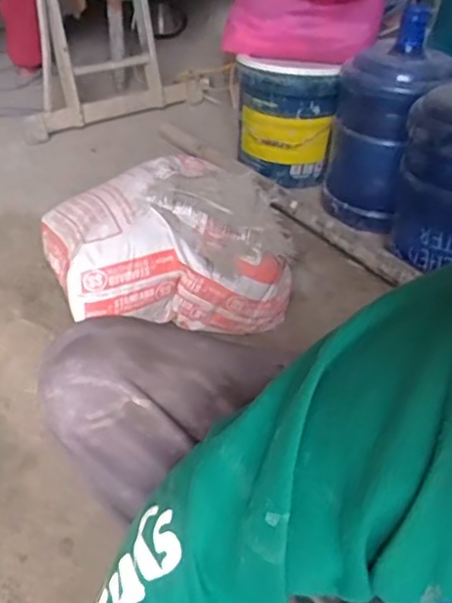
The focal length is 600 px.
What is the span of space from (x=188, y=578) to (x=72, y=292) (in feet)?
2.309

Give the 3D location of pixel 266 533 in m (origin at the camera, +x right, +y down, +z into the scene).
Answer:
(0.017, 0.101, 0.276)

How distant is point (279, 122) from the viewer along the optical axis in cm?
143.9

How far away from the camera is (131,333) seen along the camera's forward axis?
1.498 ft

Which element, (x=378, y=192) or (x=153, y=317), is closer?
(x=153, y=317)

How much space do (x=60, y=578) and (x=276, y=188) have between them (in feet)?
3.075

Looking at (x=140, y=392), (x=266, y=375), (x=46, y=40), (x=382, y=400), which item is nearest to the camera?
(x=382, y=400)

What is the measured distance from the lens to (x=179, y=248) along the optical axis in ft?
3.391

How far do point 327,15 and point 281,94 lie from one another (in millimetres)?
196

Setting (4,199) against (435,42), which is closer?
(435,42)

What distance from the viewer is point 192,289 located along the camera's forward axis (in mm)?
1028

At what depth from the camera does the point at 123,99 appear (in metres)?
1.872

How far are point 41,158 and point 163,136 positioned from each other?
367 mm

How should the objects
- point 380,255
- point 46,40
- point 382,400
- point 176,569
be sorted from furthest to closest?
point 46,40 > point 380,255 > point 176,569 > point 382,400

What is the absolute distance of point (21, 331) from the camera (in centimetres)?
108.3

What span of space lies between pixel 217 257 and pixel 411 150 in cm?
42.5

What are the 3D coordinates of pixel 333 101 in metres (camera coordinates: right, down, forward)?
(0.249, -0.468, 1.395)

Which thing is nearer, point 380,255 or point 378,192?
point 380,255

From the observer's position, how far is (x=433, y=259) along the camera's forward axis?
3.850 ft

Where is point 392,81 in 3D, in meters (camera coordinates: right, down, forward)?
(0.333, -0.447, 1.214)

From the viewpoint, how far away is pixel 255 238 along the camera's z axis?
1.064 m

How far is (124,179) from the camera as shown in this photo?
3.714 feet

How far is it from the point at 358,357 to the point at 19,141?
1703mm
